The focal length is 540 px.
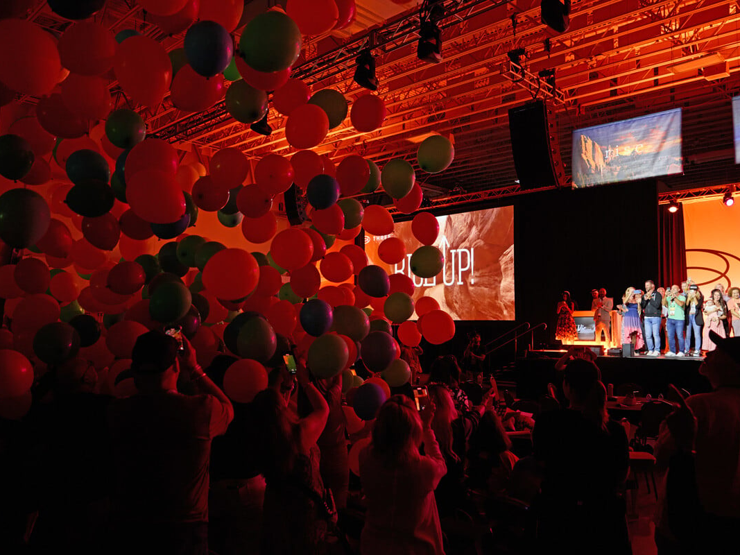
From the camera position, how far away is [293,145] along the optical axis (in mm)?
3132

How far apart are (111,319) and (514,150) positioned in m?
5.81

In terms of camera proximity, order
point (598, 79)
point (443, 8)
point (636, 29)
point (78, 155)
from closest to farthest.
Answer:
point (78, 155), point (443, 8), point (636, 29), point (598, 79)

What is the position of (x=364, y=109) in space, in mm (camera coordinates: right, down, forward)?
(-37, -1093, 3494)

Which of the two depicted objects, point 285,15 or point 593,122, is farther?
point 593,122

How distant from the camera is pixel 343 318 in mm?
3180

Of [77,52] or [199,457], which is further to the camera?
[77,52]

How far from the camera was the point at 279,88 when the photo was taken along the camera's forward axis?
128 inches

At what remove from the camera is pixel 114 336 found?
2.73m

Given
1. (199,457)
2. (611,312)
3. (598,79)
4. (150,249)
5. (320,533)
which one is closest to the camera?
(199,457)

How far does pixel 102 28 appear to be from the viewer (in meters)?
2.41

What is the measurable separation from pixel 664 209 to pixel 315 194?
474 inches

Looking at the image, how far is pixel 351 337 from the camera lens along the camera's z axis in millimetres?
3231

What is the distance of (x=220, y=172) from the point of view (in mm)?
3001

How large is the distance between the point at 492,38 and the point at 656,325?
20.6 ft

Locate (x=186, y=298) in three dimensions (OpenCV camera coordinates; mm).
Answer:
(-929, 108, 2716)

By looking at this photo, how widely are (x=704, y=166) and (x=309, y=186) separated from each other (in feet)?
40.8

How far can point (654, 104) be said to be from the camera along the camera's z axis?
384 inches

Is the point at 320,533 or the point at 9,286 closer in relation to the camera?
the point at 320,533

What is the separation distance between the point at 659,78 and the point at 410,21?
465 centimetres

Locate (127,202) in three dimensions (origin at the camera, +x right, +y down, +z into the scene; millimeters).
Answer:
(-1295, -401, 2851)

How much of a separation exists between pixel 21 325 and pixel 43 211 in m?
0.87

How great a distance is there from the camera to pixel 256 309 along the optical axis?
337cm
